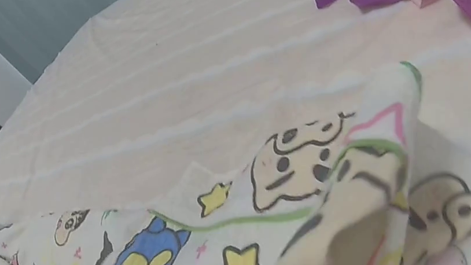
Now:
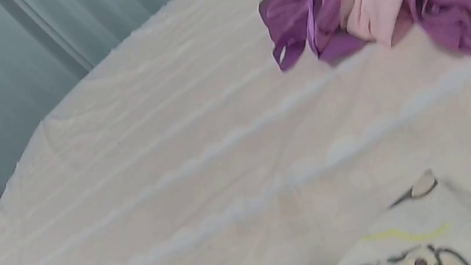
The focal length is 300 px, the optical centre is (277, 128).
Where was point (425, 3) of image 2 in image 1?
out of view
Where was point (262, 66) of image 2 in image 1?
[302, 1]
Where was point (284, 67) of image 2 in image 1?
[320, 5]
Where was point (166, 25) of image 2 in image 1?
out of view
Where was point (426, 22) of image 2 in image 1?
out of view
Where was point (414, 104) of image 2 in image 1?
[420, 58]
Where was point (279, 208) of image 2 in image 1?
[275, 115]
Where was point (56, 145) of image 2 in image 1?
[99, 41]
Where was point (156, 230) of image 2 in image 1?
[167, 117]
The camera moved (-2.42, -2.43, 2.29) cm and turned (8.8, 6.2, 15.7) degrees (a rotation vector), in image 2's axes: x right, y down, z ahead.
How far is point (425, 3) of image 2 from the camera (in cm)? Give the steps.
In image 1: out of view, so can't triangulate
Depth ≈ 18.0 cm
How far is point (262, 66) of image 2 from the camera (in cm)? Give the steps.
In image 1: (302, 1)
Lens distortion: too large to triangulate
Depth ≈ 31.9 cm
